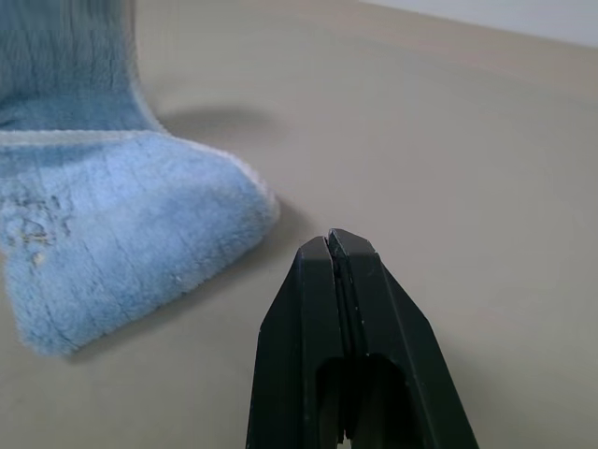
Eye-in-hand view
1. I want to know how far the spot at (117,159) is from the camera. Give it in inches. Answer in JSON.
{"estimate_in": 7}
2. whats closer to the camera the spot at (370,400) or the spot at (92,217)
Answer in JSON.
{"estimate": "spot at (370,400)"}
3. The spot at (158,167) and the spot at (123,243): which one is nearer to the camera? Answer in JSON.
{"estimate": "spot at (123,243)"}
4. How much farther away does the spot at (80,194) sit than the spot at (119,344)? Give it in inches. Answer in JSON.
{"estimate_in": 1}
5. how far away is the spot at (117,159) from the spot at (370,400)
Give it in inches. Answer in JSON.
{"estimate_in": 7}
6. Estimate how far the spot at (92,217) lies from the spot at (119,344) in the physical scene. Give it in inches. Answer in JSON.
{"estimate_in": 2}
